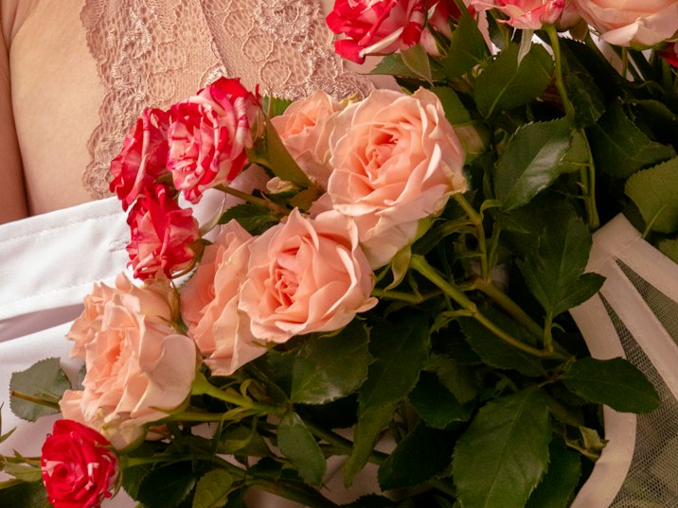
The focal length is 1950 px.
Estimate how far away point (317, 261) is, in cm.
55.7
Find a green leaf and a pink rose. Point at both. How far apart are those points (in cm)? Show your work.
Green leaf: pixel (503, 456), depth ≈ 59.5 cm
Pink rose: pixel (394, 166), depth ≈ 55.8 cm
Gap in the image plane ≈ 9.4 cm
Depth gap = 59.5 − 55.8 = 3.7 cm
Distance = √(gap in the image plane² + depth gap²) = √(9.4² + 3.7²) = 10.1 cm
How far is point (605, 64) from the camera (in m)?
0.63
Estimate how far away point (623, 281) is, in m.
0.63
